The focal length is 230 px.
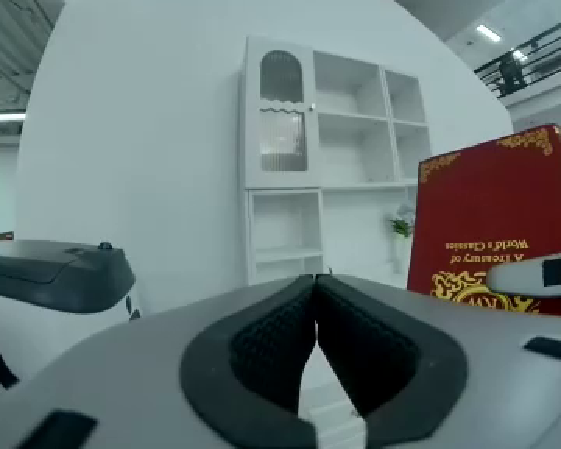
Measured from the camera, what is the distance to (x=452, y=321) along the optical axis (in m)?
0.067

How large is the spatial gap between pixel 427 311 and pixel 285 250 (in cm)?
94.0

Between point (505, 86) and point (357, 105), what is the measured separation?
16.293ft

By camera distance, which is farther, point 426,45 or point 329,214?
point 426,45

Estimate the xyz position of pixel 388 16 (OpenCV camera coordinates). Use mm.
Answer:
(845, -1615, 1262)

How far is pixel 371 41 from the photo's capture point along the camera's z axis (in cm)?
121.9

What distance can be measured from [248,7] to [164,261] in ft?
4.679

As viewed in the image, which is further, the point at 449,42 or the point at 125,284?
the point at 449,42

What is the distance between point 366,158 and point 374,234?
43.0cm

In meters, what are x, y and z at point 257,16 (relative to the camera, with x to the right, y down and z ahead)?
(-0.165, -1.169, 1.012)

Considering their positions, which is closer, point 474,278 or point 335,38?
point 474,278

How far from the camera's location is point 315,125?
34.16 inches

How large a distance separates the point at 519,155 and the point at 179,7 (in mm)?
1555

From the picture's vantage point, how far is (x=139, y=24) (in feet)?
2.811

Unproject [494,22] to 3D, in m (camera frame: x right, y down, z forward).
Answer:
(4.108, -3.625, 2.292)

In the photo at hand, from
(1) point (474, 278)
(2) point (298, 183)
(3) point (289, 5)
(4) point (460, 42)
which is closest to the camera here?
(1) point (474, 278)

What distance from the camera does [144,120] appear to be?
36.51 inches

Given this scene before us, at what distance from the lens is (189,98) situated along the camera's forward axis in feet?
3.181

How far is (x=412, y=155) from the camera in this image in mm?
1148

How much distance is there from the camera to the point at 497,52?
2.832m

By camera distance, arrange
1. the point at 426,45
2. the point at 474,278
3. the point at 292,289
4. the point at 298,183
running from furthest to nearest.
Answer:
the point at 426,45
the point at 298,183
the point at 474,278
the point at 292,289

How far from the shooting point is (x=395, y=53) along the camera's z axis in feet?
4.179

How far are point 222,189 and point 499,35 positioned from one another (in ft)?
18.870
